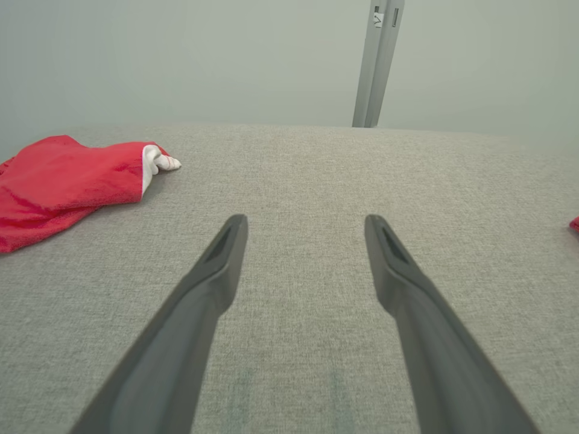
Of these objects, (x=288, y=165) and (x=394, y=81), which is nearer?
(x=288, y=165)

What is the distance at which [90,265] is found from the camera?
0.203 metres

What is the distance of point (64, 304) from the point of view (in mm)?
181

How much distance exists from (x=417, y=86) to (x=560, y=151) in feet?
1.229

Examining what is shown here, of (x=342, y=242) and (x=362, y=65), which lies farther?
(x=362, y=65)

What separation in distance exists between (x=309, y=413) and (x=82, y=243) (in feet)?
0.633

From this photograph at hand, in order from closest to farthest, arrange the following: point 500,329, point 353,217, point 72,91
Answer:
point 500,329 → point 353,217 → point 72,91

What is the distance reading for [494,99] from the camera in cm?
69.4

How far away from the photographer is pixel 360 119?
0.700 meters

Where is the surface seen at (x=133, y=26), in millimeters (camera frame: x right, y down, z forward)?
(-288, -353, 530)

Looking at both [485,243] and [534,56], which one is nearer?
[485,243]

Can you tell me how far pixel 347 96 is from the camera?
2.162 feet

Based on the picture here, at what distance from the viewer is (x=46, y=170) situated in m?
0.241

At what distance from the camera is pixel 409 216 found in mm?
249

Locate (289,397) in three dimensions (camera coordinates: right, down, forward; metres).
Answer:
(0.000, 0.091, 0.150)

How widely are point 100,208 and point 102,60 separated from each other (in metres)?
0.486

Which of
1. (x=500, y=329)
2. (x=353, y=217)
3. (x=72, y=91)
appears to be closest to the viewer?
(x=500, y=329)

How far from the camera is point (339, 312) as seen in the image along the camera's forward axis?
183 millimetres

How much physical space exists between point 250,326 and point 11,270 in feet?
0.555

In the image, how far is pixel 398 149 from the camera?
340 mm

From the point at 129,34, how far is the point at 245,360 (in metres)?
0.628

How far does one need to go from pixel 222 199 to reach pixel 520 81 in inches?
31.46

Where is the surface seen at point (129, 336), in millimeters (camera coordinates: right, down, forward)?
(-90, 68, 170)
